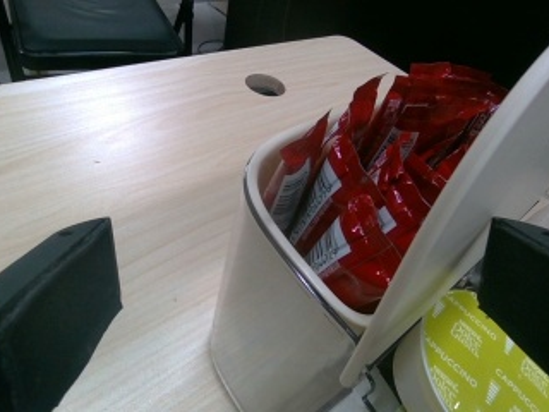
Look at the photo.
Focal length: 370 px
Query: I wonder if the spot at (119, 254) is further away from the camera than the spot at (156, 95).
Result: No
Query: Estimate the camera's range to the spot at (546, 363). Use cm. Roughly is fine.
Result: It's roughly 7 centimeters from the lens.
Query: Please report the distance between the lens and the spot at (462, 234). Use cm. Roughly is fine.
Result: Somewhere near 7 centimeters.
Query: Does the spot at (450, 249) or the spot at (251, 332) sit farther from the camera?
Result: The spot at (251, 332) is more distant.
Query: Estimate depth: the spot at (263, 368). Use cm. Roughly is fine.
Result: 15 centimeters from the camera.
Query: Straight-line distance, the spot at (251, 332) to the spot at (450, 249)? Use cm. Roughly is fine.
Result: ~9 centimeters
